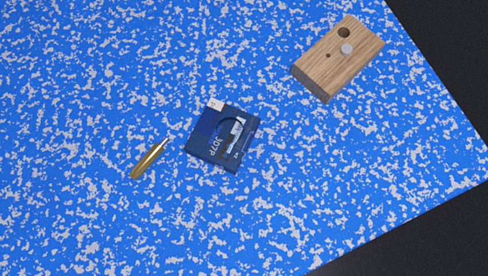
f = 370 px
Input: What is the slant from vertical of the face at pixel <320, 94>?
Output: 0 degrees
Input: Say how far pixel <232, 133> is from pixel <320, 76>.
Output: 10.7 centimetres
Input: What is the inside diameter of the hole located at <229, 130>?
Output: 2.8 centimetres
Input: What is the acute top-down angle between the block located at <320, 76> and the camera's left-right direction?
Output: 44 degrees
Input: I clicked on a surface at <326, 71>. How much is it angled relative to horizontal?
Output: 0 degrees
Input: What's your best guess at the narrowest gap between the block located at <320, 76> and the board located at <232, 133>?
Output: 6.5 centimetres
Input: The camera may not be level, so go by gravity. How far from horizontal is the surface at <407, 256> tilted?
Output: 0 degrees
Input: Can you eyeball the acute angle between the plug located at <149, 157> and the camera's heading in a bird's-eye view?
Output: 38 degrees
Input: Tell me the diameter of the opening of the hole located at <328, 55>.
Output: 0.5 centimetres
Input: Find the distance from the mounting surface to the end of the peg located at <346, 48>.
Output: 0.6 centimetres
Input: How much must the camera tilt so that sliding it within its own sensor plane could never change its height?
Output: 18 degrees
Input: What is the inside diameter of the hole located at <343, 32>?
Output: 1.3 centimetres
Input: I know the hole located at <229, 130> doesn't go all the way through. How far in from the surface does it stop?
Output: 0.8 centimetres
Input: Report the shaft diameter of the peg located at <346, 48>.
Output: 1.2 centimetres
